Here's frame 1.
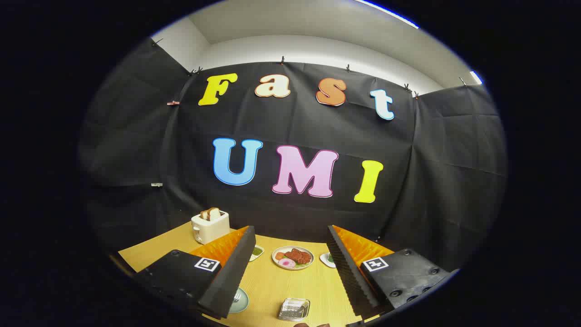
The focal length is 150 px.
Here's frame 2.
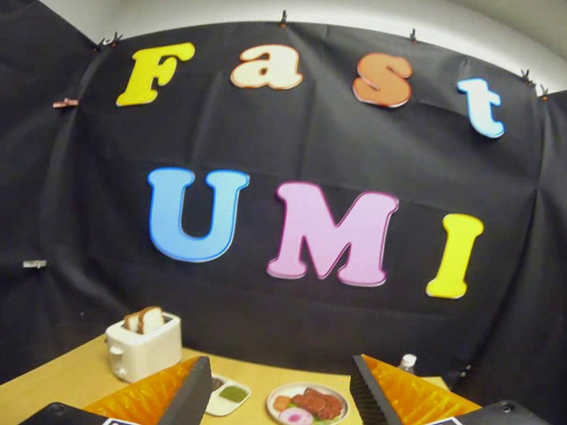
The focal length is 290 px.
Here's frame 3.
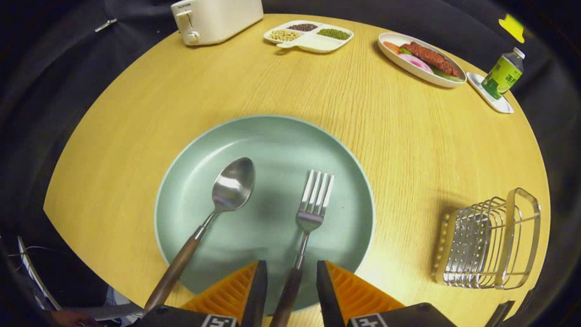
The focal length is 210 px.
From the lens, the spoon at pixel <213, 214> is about 18 centimeters away.
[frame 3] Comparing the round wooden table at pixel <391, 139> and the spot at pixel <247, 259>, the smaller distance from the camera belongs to the spot at pixel <247, 259>.
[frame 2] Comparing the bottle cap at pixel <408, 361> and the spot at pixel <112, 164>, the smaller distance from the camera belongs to the bottle cap at pixel <408, 361>.
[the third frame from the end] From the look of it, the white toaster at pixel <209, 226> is 57 centimeters from the camera.
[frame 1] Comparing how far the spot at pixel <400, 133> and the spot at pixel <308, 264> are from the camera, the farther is the spot at pixel <400, 133>.
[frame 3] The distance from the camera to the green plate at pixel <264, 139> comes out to 22 centimeters.
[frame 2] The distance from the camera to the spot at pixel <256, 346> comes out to 81 centimeters.
